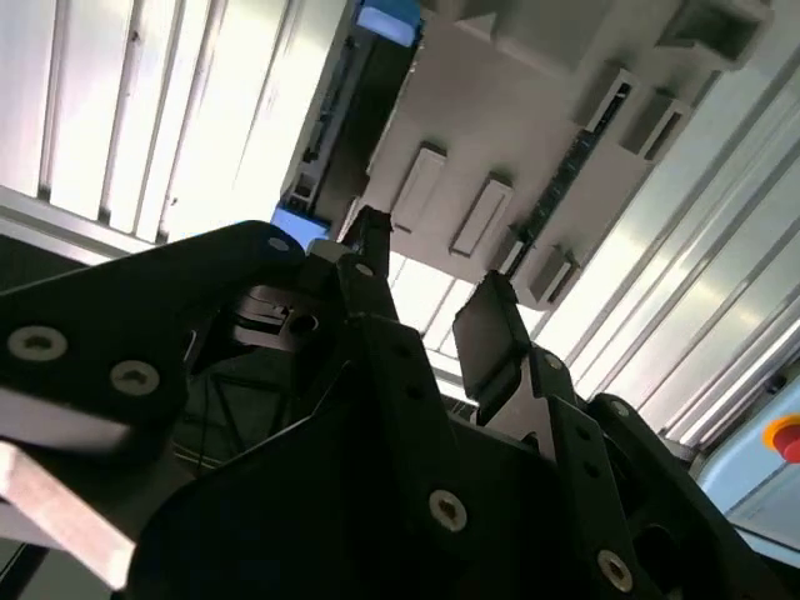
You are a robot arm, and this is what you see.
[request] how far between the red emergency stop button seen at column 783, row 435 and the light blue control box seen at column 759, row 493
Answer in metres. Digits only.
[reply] 0.078
